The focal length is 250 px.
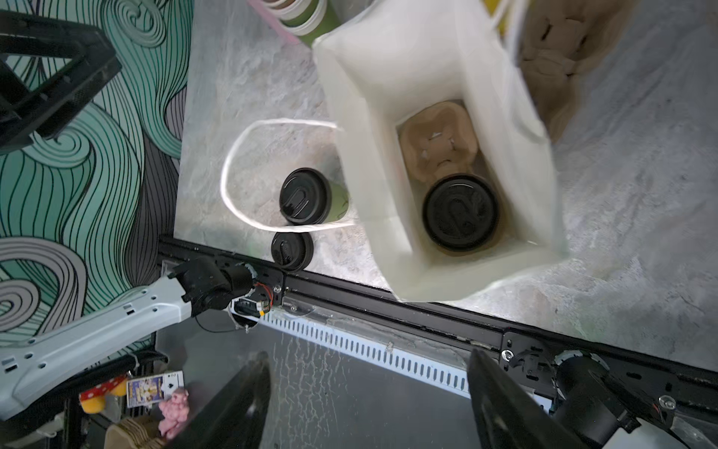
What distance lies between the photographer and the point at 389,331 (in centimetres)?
44.9

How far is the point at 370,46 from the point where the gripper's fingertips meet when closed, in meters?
0.245

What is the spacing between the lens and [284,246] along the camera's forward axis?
0.498 meters

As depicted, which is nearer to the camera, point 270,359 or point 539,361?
point 539,361

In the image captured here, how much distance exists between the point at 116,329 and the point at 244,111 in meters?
0.439

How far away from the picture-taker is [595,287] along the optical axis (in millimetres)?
356

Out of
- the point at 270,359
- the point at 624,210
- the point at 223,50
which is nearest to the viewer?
the point at 624,210

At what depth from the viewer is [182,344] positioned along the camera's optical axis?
0.628 meters

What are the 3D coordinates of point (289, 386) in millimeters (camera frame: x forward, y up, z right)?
(519, -316, -157)

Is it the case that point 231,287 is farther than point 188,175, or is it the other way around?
point 188,175

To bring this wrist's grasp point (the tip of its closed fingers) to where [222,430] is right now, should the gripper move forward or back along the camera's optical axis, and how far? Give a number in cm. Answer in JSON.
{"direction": "back", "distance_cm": 3.3}

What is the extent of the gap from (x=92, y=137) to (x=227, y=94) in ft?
0.952

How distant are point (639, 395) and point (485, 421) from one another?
417 millimetres

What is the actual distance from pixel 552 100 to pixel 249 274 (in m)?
0.590

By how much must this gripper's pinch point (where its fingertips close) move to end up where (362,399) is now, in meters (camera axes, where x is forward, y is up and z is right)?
(0.370, -0.256, -0.007)

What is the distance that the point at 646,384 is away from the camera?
1.080ft

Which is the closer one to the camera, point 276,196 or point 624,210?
point 624,210

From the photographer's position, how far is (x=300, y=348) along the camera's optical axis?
51.0 centimetres

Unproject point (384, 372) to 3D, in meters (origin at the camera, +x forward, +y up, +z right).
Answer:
(0.451, -0.251, 0.034)

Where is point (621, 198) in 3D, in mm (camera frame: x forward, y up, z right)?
(348, 30, 354)

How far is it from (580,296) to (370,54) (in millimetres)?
411

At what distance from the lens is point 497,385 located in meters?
0.079

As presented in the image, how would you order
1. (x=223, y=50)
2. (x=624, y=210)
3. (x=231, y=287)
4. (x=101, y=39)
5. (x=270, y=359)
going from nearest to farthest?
(x=101, y=39), (x=624, y=210), (x=231, y=287), (x=270, y=359), (x=223, y=50)

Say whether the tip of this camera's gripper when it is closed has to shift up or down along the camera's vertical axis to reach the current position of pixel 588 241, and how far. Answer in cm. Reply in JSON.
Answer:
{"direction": "up", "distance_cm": 2.4}

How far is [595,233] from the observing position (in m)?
0.357

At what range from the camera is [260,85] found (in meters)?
0.557

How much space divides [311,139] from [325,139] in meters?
0.033
